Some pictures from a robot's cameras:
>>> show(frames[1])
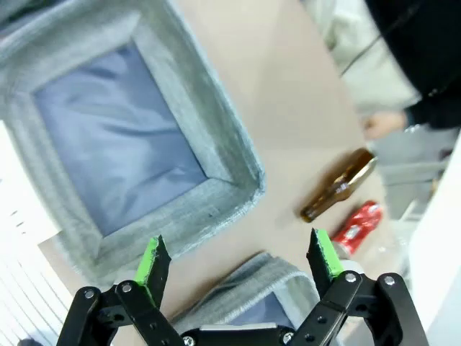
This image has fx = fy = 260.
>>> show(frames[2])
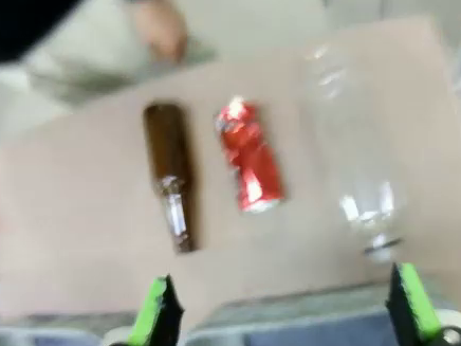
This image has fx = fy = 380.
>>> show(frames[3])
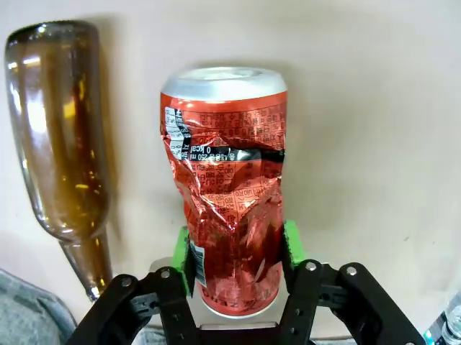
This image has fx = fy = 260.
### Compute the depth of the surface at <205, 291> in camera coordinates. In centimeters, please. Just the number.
12.9

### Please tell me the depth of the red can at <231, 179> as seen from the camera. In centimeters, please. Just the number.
10.2

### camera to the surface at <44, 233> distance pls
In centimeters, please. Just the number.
18.9

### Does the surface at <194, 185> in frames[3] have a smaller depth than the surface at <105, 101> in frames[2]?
Yes.

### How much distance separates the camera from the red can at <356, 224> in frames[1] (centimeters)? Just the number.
43.9

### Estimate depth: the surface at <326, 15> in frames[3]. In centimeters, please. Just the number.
10.6

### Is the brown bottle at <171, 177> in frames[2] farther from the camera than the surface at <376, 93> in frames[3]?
Yes.

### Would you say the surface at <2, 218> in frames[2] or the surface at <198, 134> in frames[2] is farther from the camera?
surface at <2, 218> in frames[2]

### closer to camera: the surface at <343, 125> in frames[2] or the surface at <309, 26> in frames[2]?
surface at <343, 125> in frames[2]

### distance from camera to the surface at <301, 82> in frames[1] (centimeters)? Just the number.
43.4

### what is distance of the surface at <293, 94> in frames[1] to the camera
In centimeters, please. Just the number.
42.6

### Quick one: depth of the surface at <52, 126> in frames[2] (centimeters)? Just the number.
59.8

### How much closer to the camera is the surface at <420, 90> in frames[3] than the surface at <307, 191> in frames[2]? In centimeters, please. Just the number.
33.1

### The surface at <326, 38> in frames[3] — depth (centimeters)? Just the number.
11.1

